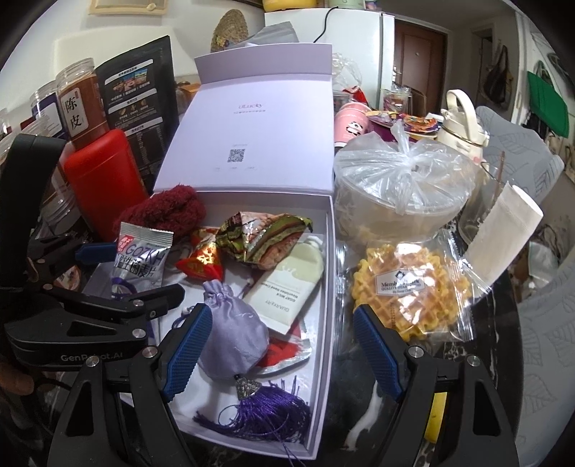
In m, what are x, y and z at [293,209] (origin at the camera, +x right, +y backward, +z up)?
(0.011, -0.235, 0.039)

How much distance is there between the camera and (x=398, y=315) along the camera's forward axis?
0.14 m

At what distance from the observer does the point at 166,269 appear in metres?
0.22

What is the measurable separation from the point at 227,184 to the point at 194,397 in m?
0.21

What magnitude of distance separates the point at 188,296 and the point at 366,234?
7.14 inches

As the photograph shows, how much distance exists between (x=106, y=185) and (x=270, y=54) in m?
0.30

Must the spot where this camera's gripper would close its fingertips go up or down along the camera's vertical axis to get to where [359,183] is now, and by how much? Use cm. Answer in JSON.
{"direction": "up", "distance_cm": 8.9}

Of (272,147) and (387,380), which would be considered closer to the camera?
(387,380)

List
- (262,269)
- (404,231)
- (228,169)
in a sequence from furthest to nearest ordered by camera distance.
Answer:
(228,169) > (262,269) > (404,231)

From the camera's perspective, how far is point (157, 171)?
0.978 feet

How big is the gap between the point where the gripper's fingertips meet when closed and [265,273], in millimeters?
70

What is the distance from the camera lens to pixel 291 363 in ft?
0.49

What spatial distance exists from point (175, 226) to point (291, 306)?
131 millimetres

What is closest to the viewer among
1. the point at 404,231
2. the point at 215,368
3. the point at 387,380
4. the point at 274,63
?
the point at 387,380

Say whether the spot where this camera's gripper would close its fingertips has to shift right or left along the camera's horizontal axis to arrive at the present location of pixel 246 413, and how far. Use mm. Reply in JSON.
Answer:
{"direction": "left", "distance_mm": 23}

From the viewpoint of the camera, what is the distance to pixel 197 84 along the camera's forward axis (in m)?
0.41

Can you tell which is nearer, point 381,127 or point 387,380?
point 387,380

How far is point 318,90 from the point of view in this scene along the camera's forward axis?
253mm

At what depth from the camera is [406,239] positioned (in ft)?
0.57

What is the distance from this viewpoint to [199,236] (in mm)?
223

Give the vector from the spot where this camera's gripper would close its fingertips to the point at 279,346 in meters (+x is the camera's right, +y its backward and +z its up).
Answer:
(-0.004, -0.032, -0.042)

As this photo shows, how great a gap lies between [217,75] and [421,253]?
15.27 inches

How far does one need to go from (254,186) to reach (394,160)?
145 millimetres

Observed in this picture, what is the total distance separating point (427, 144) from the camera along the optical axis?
0.18 metres

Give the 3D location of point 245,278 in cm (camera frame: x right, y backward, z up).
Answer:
(-3.7, -21.7, -3.3)

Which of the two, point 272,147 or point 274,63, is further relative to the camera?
point 274,63

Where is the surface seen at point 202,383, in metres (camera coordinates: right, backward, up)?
(-0.065, -0.145, -0.112)
